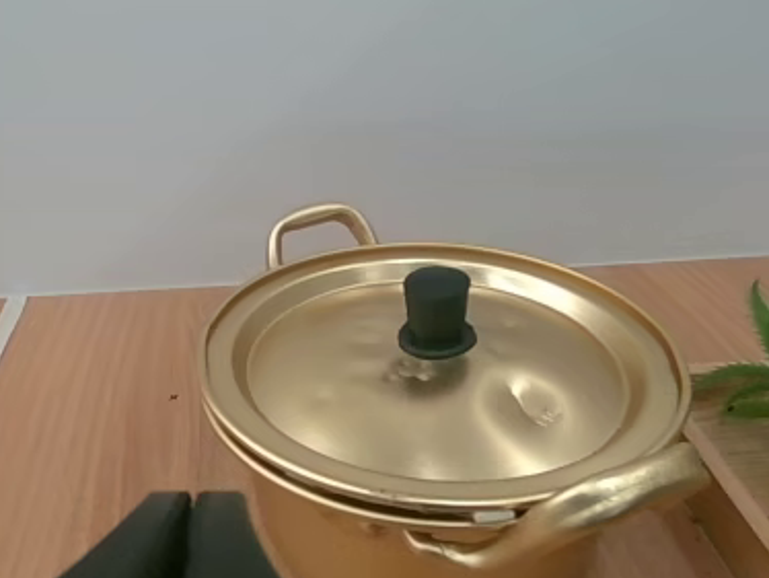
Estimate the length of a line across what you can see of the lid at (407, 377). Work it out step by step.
Actual size ≈ 16.3 cm
Edge pixels: (202, 372), (687, 384)
Size in pixels = √((687 - 202)² + (384 - 372)²) = 485 px
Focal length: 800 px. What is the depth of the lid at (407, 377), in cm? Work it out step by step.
Distance = focal length · actual size / size in pixels = 800 · 16.3 / 485 = 26.9 cm
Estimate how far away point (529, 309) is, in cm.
31.4
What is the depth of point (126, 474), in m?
0.348
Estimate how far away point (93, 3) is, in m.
0.412
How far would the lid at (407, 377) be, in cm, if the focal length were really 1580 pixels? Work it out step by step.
Distance = focal length · actual size / size in pixels = 1580 · 16.3 / 485 = 53.1 cm
